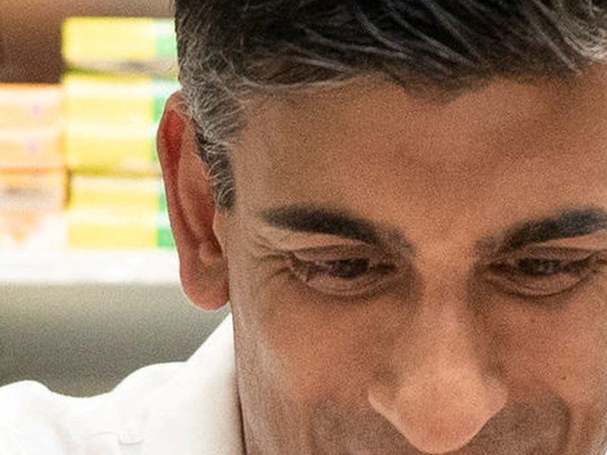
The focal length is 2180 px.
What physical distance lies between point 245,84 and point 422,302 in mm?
142

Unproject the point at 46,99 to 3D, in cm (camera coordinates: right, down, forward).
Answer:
(-29, -14, 246)

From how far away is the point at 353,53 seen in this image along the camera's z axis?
3.34 ft

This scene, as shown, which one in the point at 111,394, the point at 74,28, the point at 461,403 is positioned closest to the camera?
the point at 461,403

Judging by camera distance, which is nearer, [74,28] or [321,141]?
[321,141]

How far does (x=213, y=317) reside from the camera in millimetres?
2566

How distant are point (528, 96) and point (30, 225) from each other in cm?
147

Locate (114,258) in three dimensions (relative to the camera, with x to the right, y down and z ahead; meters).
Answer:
(-0.21, 0.03, 2.41)

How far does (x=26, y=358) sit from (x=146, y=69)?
451 millimetres

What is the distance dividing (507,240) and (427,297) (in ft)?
0.15

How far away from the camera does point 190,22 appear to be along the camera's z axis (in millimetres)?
1120

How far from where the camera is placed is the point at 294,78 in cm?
105

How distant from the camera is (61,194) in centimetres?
246

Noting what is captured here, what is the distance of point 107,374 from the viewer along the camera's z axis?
111 inches

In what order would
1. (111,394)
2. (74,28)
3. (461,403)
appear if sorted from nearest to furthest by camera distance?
(461,403), (111,394), (74,28)

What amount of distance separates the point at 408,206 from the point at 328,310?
0.08 meters

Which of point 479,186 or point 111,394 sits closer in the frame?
point 479,186

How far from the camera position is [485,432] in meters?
1.05

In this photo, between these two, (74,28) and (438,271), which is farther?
(74,28)

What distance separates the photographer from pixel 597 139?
106 cm

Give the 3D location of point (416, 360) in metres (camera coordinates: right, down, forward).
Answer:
(0.05, 0.06, 1.03)

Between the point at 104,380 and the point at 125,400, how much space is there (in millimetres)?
1500

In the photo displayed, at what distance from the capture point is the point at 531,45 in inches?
40.2
